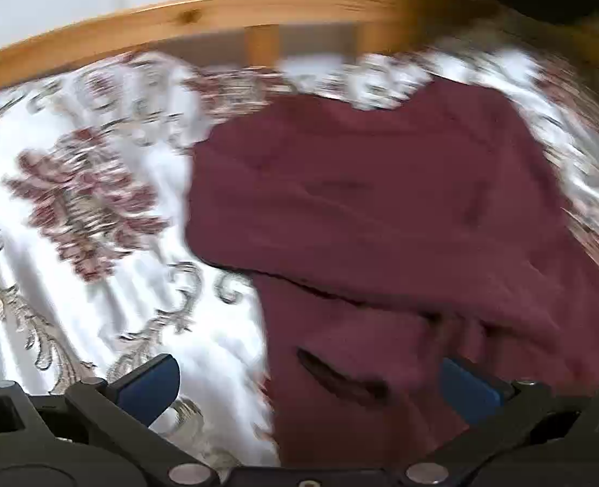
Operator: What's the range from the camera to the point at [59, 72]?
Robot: Approx. 0.464 m
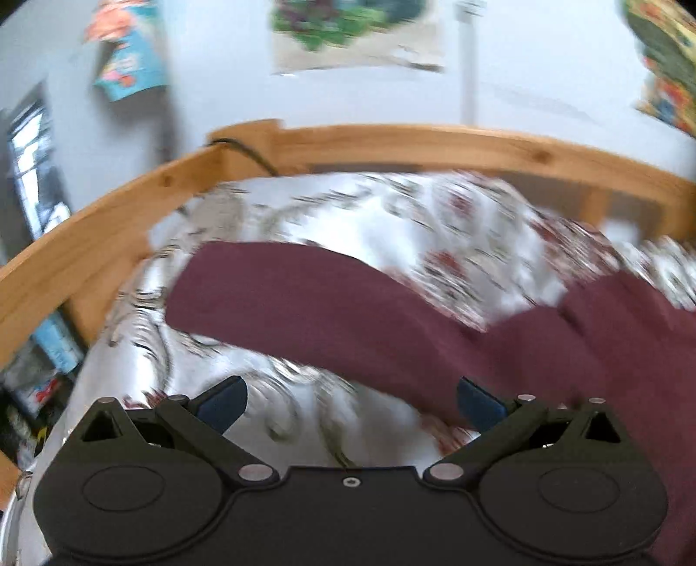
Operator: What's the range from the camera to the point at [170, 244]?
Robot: Approx. 0.276 m
